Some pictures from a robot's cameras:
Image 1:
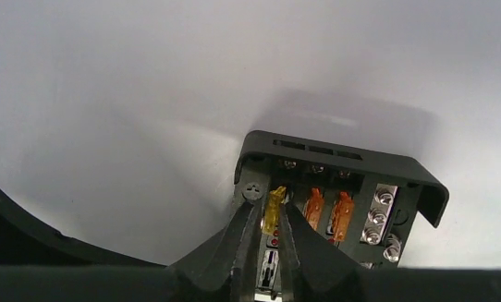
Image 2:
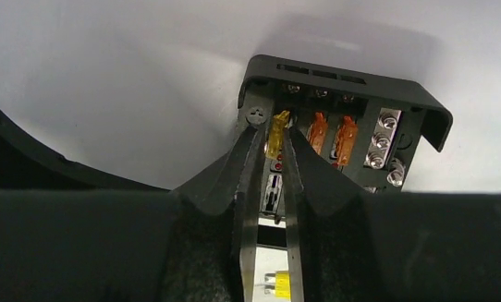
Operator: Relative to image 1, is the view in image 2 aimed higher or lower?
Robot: lower
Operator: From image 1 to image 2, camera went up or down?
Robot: down
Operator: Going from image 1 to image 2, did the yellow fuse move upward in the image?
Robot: yes
